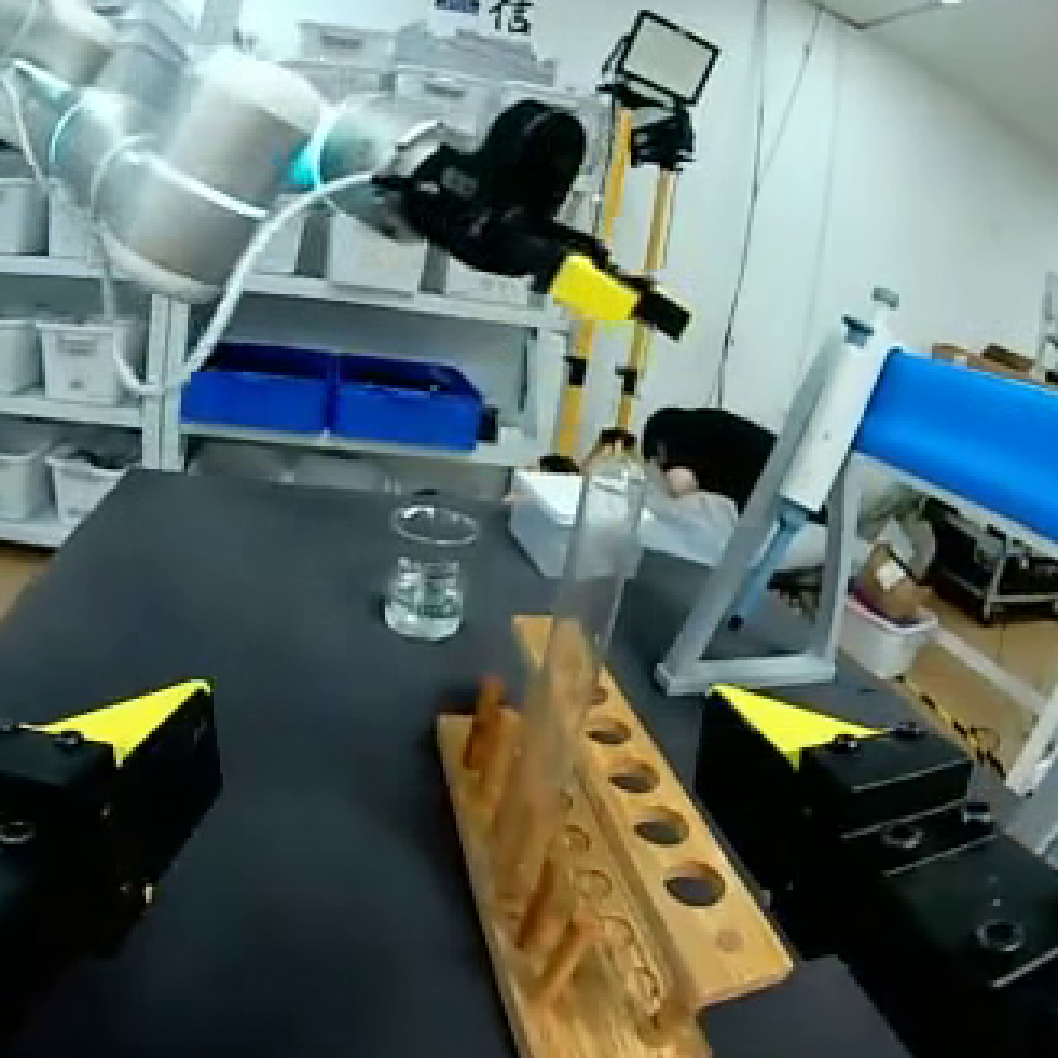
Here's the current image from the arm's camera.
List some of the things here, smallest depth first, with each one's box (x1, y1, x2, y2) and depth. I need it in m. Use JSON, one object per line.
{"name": "glass beaker", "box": [385, 501, 479, 641], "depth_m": 0.483}
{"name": "white storage bin", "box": [36, 317, 146, 404], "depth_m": 1.718}
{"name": "white storage bin", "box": [327, 220, 427, 294], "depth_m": 1.746}
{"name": "blue plastic bin", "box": [181, 343, 336, 434], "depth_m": 1.811}
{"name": "white storage bin", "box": [49, 446, 133, 527], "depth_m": 1.849}
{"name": "blue plastic bin", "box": [333, 356, 482, 450], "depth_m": 1.878}
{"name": "white storage bin", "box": [841, 595, 938, 679], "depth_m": 1.896}

